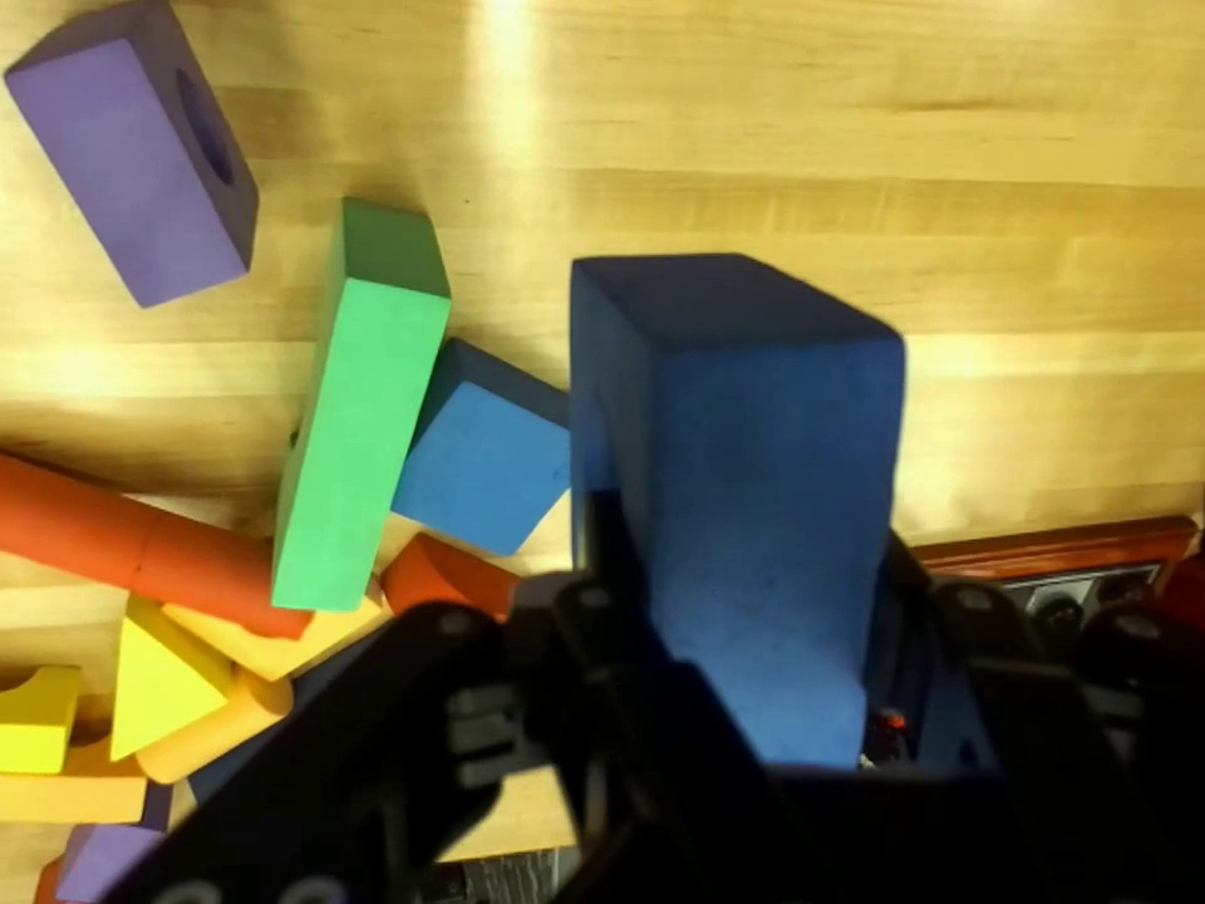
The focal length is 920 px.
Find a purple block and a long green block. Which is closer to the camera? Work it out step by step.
Purple block: pixel (107, 86), depth ≈ 25.4 cm
Long green block: pixel (380, 337), depth ≈ 31.6 cm
Compare the depths: 25.4 < 31.6
Closer to the camera: purple block
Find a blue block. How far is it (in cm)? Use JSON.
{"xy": [738, 374], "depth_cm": 12.6}
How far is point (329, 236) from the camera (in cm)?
36.9
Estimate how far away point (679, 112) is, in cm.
36.9
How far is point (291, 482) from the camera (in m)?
0.37
